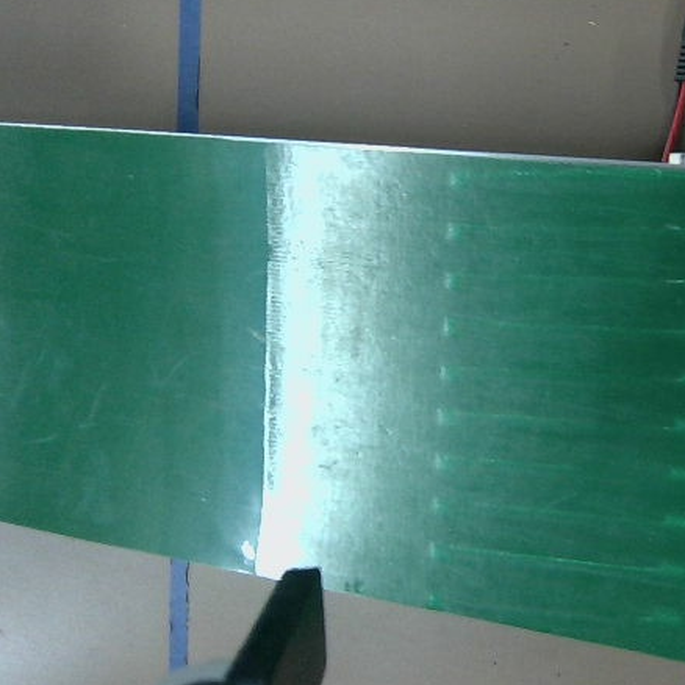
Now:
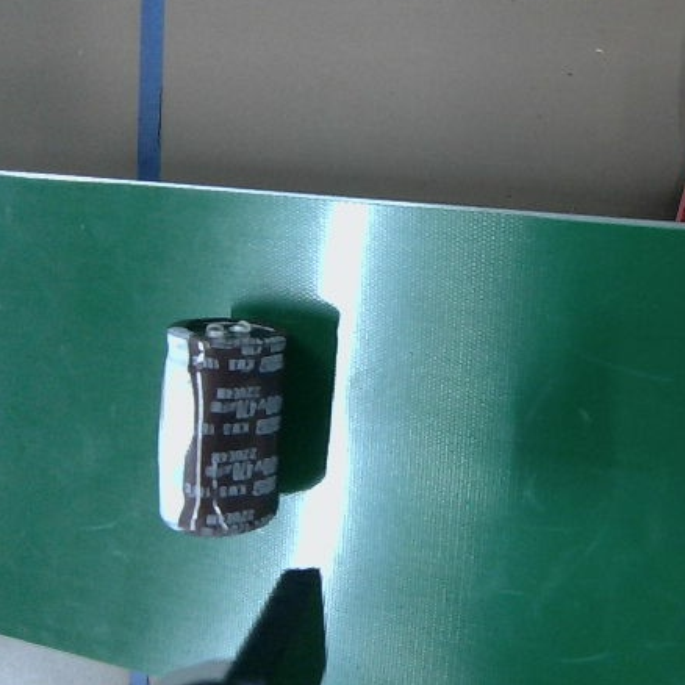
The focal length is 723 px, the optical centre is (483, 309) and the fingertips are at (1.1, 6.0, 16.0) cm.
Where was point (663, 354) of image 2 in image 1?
[643, 277]
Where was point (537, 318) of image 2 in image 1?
[529, 248]
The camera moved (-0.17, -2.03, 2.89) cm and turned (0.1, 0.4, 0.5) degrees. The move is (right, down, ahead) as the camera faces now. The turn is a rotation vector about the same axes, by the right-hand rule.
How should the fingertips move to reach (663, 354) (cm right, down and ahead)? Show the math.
Same point in image 1: (643, 277)
Lens distortion: small
Without the rotation = (643, 277) rotated by (-0.1, -0.4, -0.5) degrees = (637, 277)
Disparity in y = 277 - 354 = -77 px
Pixels from centre = 277 - 309 = -32 px
Depth = (focal length * move down - pixels from centre * move ahead) / disparity = (723 * (-2.03) - (-32) * 2.89) / (-77) = (-1467.69 - (-92.48)) / (-77) = -1375.21 / (-77) = 17.9 cm
Right of the camera = (x - centre x) * depth / focal length = (663 - 483) * 17.9 / 723 = 4.5 cm
Down from the camera = (y - centre y) * depth / focal length = (354 - 309) * 17.9 / 723 = 1.1 cm
Offset = (right, down, depth) - fingertips = (4.5, 1.1, 17.9) - (1.1, 6.0, 16.0) = (3.4, -4.9, 1.9) cm
Between the fingers? no
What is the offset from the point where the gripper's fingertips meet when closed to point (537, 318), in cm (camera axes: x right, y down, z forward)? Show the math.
Same point in image 1: (529, 248)
Lens distortion: small
Without the rotation = (529, 248) rotated by (-0.1, -0.4, -0.5) degrees = (523, 249)
Disparity in y = 249 - 318 = -69 px
Pixels from centre = 249 - 309 = -60 px
Depth = (focal length * move down - pixels from centre * move ahead) / disparity = (723 * (-2.03) - (-60) * 2.89) / (-69) = (-1467.69 - (-173.4)) / (-69) = -1294.29 / (-69) = 18.8 cm
Right of the camera = (x - centre x) * depth / focal length = (537 - 483) * 18.8 / 723 = 1.4 cm
Down from the camera = (y - centre y) * depth / focal length = (318 - 309) * 18.8 / 723 = 0.2 cm
Offset = (right, down, depth) - fingertips = (1.4, 0.2, 18.8) - (1.1, 6.0, 16.0) = (0.3, -5.8, 2.8) cm
Between the fingers? no
